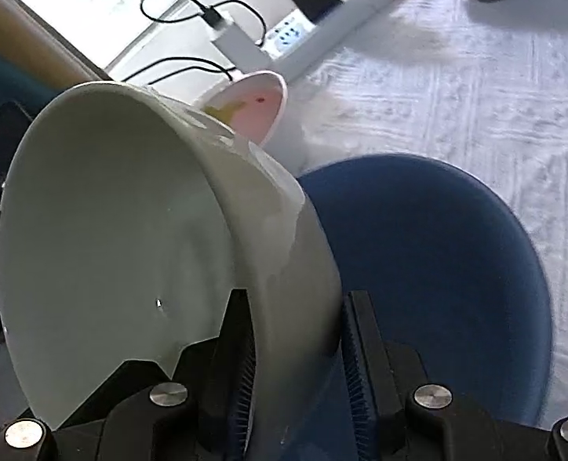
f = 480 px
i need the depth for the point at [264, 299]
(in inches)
3.4 inches
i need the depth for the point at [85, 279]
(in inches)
6.4 inches
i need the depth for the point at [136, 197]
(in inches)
6.2 inches
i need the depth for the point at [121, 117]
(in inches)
5.1 inches
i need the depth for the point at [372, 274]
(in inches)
7.8 inches
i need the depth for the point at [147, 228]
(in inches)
6.5 inches
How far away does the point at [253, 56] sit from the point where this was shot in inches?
16.2 inches
